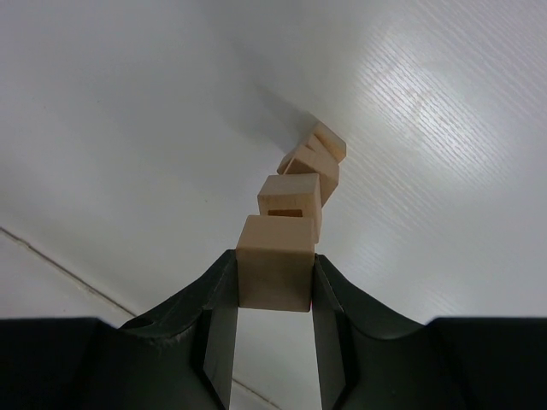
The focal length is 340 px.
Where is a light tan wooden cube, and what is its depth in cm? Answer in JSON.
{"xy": [276, 249], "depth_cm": 12.7}
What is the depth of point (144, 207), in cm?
33.2
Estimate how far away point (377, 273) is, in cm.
32.2
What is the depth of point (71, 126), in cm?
30.6
